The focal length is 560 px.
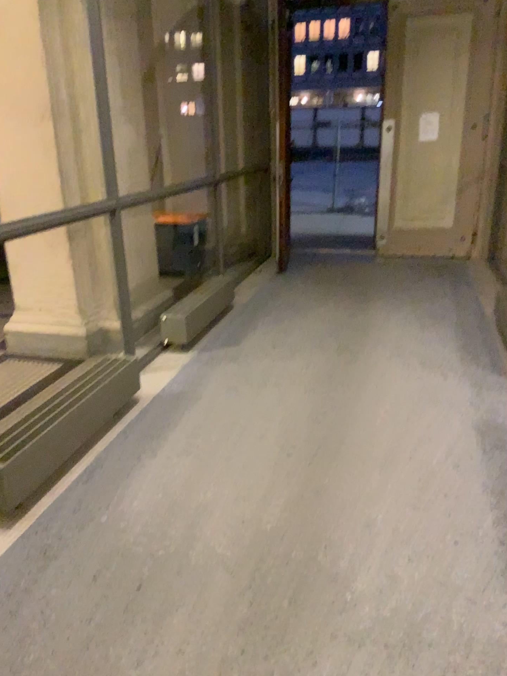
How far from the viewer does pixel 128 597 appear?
1912 millimetres

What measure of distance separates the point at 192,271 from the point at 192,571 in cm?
326

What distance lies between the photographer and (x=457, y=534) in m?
2.18

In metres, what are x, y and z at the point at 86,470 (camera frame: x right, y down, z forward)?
(-0.77, 0.61, 2.60)

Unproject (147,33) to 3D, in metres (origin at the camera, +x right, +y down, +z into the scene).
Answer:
(-0.80, -2.30, 4.21)

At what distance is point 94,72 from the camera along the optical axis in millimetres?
3778

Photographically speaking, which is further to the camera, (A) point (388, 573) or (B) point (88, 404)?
(B) point (88, 404)

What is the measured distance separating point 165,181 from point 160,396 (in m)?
2.21

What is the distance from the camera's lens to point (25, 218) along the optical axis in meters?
2.64

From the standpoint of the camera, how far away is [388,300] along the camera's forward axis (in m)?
4.81

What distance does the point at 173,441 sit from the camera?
2.82m

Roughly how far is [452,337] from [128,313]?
7.48 feet

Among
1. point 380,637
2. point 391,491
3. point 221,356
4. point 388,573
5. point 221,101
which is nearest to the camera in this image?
point 380,637

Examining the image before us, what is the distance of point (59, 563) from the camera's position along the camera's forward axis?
2.07 meters

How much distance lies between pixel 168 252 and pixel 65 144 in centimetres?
127

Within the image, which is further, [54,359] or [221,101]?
[221,101]

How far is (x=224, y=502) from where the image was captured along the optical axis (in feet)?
7.79

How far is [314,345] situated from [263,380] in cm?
64

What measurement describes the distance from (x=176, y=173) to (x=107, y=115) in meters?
0.95

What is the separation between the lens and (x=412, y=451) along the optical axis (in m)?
2.70

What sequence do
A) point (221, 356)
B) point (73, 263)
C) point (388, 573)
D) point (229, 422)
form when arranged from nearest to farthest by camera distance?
point (388, 573)
point (229, 422)
point (221, 356)
point (73, 263)

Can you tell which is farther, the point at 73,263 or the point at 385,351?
the point at 73,263

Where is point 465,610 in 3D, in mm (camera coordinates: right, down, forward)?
(688, 886, 1840)
